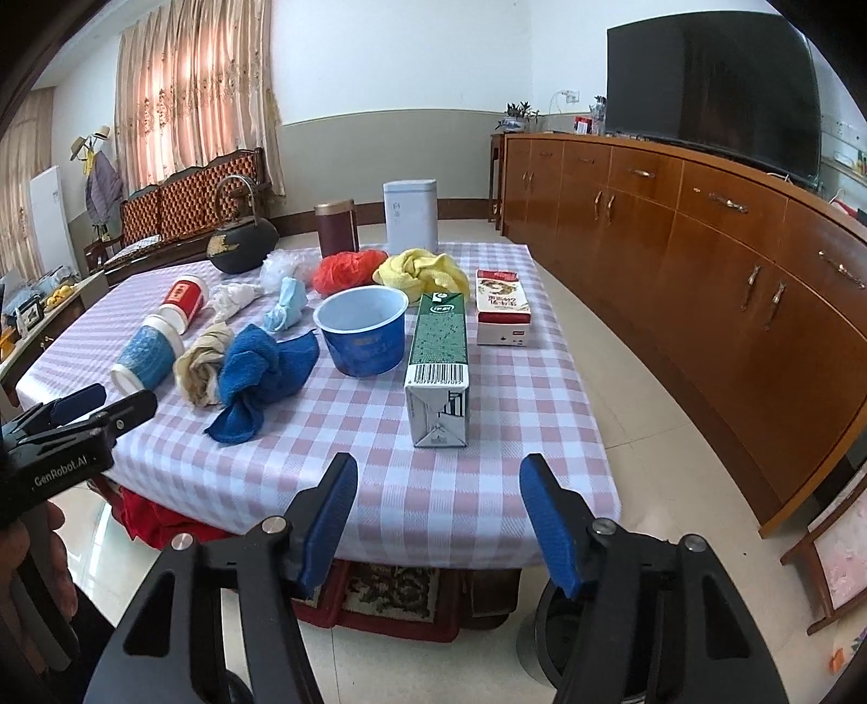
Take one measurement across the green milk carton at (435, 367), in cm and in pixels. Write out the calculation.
True size ≈ 3.7 cm
Edge pixels: (407, 367), (468, 367)
Apparent size = 468 - 407 = 61 px
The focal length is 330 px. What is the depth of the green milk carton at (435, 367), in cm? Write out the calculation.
Distance from the camera = focal length · true size / apparent size = 330 · 3.7 / 61 = 20.0 cm
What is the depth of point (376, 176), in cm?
229.8
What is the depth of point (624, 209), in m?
0.960
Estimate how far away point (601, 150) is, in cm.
97.4
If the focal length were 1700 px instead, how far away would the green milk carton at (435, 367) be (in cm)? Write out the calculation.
Distance from the camera = focal length · true size / apparent size = 1700 · 3.7 / 61 = 103.1 cm
